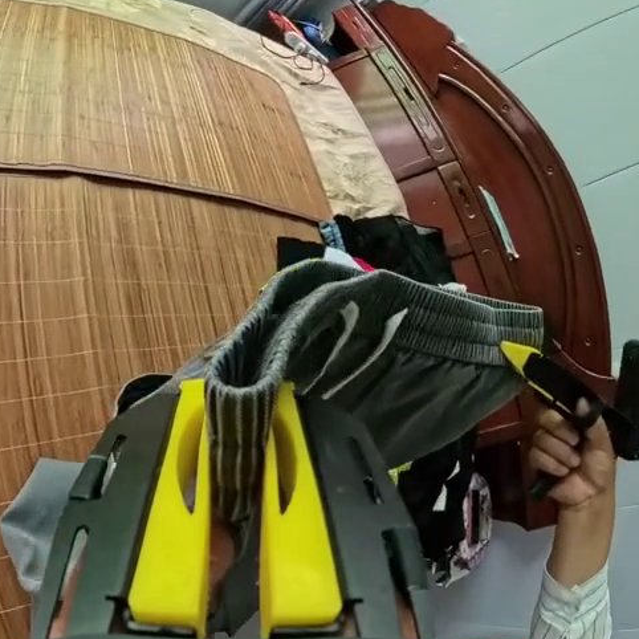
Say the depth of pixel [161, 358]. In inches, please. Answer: 22.6 inches.
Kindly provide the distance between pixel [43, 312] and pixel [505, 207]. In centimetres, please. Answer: 159.9 centimetres.
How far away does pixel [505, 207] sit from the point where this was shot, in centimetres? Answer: 144.7 centimetres.
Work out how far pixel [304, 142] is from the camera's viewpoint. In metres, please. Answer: 1.254 metres.
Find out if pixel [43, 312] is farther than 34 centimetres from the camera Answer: Yes.
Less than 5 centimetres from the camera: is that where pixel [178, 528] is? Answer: No.
